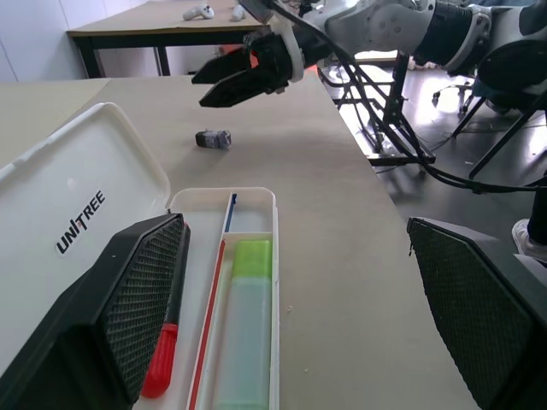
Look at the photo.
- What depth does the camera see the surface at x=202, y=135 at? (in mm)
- I'd estimate 380 millimeters.
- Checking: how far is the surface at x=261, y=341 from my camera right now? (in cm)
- I'd say 19.5 centimeters.
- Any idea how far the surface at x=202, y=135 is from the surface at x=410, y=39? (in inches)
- It comes to 9.4 inches.
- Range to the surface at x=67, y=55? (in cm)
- Estimated at 106.5 centimeters.
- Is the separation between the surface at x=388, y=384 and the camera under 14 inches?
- Yes.
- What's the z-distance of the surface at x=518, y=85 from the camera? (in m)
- Somewhere near 0.335 meters.
